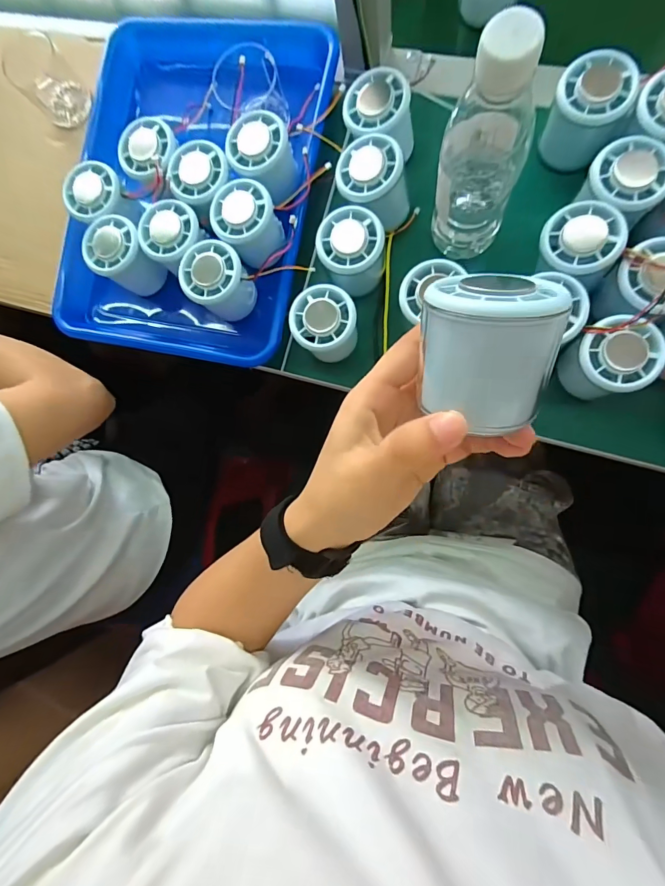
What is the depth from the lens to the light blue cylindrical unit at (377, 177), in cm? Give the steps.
Opposite edges: (384, 135), (385, 231)
Real size parallel to the image plane ≈ 8.6 cm
Size in pixels = √((385 − 384)² + (231 − 135)²) = 96 px
Focal length ≈ 400 px
Distance from the camera = focal length × real size ÷ size in pixels = 400 × 8.6 ÷ 96 = 35.8 cm
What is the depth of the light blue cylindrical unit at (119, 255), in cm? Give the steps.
Opposite edges: (94, 220), (148, 296)
Real size parallel to the image plane ≈ 9.2 cm
Size in pixels = √((148 − 94)² + (296 − 220)²) = 93 px
Distance from the camera = focal length × real size ÷ size in pixels = 400 × 9.2 ÷ 93 = 39.6 cm
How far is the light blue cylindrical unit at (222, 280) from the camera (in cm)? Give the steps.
Opposite edges: (182, 257), (256, 302)
Real size parallel to the image plane ≈ 8.2 cm
Size in pixels = √((256 − 182)² + (302 − 257)²) = 87 px
Distance from the camera = focal length × real size ÷ size in pixels = 400 × 8.2 ÷ 87 = 37.7 cm
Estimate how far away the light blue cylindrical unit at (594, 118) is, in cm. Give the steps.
Opposite edges: (611, 49), (569, 172)
Real size parallel to the image plane ≈ 10.9 cm
Size in pixels = √((611 − 569)² + (172 − 49)²) = 130 px
Distance from the camera = focal length × real size ÷ size in pixels = 400 × 10.9 ÷ 130 = 33.5 cm
